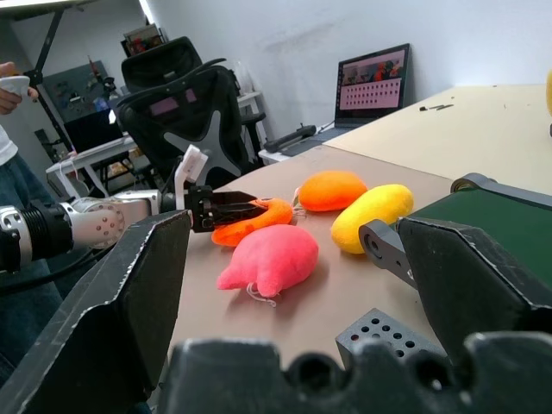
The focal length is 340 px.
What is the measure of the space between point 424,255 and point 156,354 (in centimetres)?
6.9

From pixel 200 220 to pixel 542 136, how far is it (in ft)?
1.560

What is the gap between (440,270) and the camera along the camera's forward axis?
8.1 cm

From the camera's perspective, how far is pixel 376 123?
0.761 metres

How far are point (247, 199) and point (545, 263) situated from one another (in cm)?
33.4

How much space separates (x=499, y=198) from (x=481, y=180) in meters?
0.031

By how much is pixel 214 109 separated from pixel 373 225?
110.3 centimetres

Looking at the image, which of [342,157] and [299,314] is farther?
[342,157]

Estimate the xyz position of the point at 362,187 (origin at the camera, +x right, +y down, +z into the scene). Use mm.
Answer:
(116, -23, 432)

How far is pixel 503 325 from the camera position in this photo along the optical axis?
0.061m

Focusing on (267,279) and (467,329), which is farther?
(267,279)

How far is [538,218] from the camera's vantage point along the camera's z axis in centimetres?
22.4

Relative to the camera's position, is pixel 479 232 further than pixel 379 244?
No

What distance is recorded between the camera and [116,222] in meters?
0.414

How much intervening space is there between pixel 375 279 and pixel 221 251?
213mm

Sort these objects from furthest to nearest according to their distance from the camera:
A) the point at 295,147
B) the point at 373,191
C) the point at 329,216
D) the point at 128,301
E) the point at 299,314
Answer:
the point at 295,147 → the point at 329,216 → the point at 373,191 → the point at 299,314 → the point at 128,301

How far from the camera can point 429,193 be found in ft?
1.363

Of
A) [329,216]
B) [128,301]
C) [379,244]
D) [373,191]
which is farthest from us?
[329,216]

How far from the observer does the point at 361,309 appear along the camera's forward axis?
0.286m

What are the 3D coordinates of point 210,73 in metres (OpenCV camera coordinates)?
(-0.217, -0.470, 1.211)

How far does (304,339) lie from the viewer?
276mm

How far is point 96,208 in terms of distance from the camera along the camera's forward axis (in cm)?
40.0

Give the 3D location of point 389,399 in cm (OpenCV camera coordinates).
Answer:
(1.5, 2.4, 4.2)
